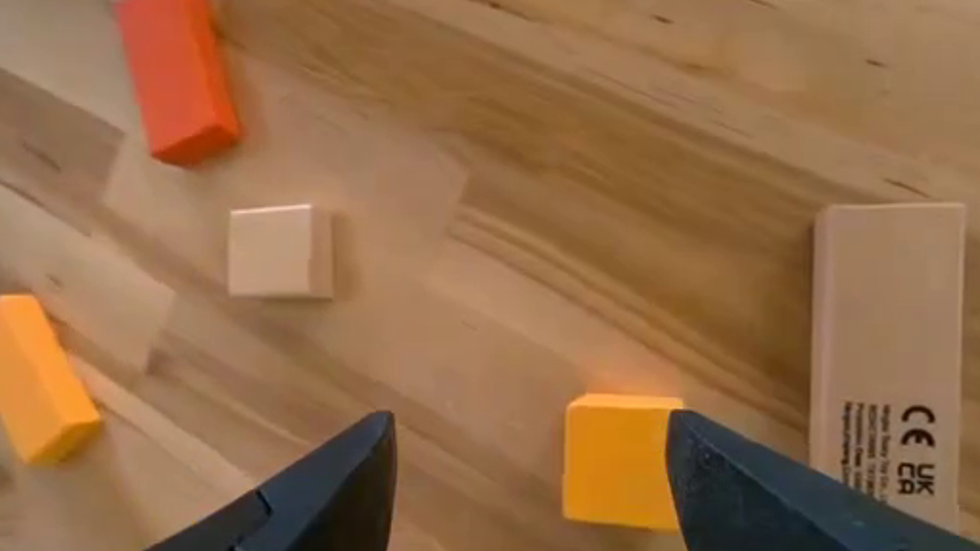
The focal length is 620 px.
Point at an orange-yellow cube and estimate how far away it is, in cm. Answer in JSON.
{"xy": [622, 461], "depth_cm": 16.8}
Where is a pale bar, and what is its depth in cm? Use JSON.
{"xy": [888, 344], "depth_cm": 15.2}
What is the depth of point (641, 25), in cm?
18.3
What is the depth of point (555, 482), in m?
0.188
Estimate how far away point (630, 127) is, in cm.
18.3
